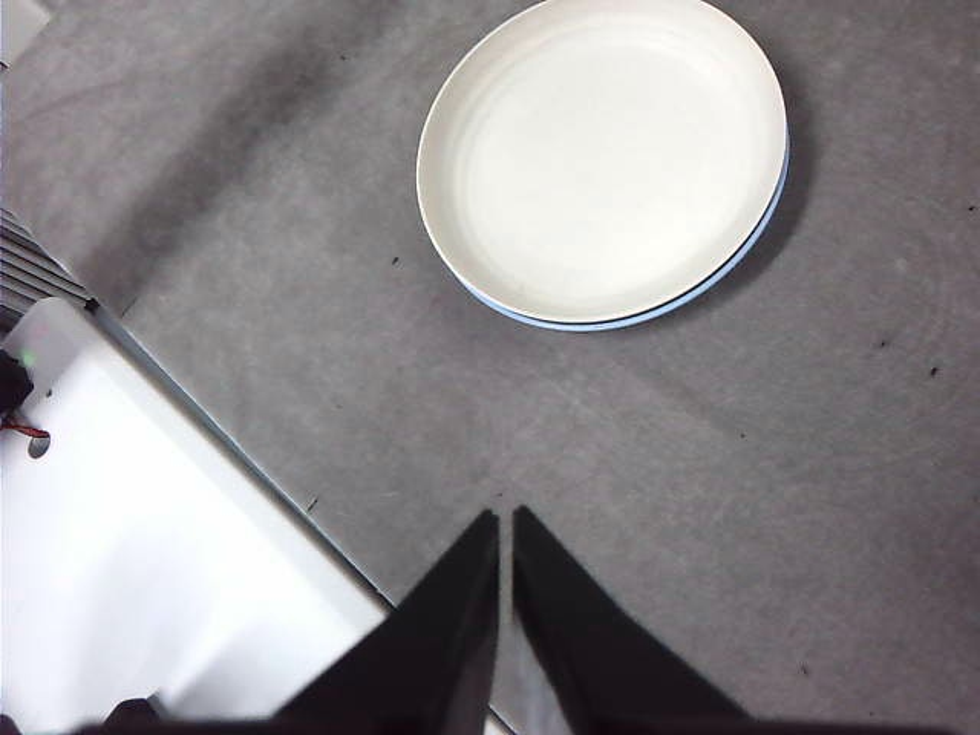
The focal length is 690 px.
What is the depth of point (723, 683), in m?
0.31
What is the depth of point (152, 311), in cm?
48.6
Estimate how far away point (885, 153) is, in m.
0.36
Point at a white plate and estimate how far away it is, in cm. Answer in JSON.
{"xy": [599, 155], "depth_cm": 40.6}
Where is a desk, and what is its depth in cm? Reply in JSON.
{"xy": [720, 492], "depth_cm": 33.3}
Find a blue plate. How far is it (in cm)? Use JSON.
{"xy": [643, 316], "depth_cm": 35.1}
